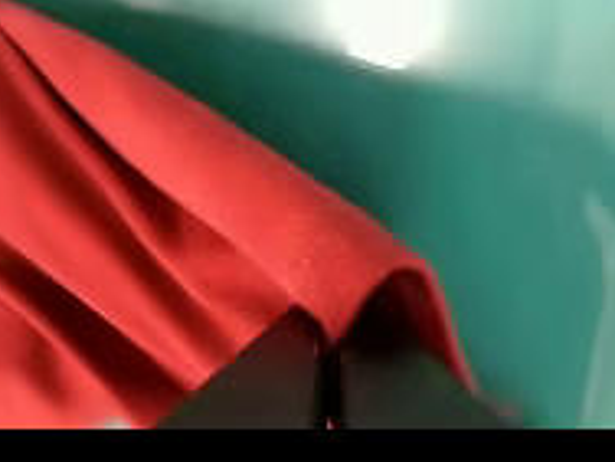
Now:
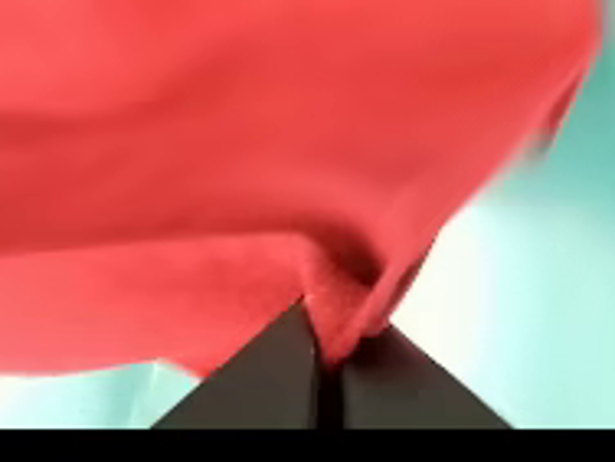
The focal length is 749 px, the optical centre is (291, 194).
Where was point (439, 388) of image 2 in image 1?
on the gripper
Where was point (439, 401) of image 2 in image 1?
on the gripper
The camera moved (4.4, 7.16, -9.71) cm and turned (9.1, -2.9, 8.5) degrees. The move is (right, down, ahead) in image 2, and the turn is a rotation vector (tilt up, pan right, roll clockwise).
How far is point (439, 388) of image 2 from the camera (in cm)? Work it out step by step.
Match in image 1: it moves with the camera, so can't triangulate
Estimated depth: about 11.5 cm
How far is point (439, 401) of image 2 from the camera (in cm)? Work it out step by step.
Match in image 1: it moves with the camera, so can't triangulate
Estimated depth: about 11.0 cm
